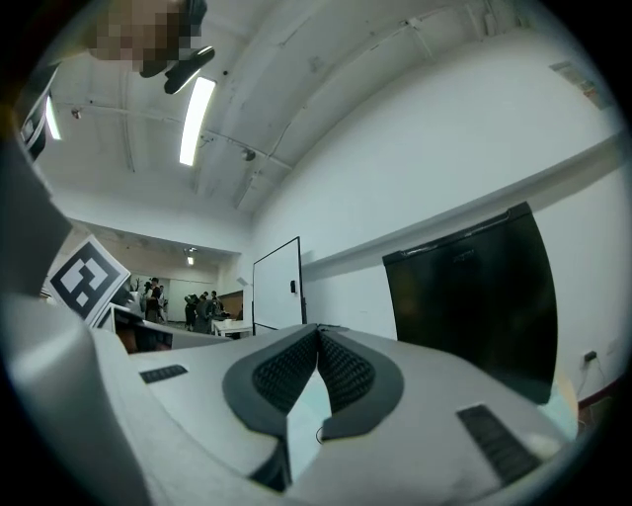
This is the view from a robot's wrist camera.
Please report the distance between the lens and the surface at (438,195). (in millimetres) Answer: 680 millimetres, roughly.
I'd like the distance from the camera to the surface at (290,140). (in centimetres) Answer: That's 168.4 centimetres.
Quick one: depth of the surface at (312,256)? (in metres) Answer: The camera is 1.420 metres from the surface at (312,256).
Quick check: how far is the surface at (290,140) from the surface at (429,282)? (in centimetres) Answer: Somewhere around 214.1 centimetres.
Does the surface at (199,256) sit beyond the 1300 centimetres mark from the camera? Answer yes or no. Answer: no
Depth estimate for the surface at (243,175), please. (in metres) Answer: Roughly 2.375 metres from the viewpoint.
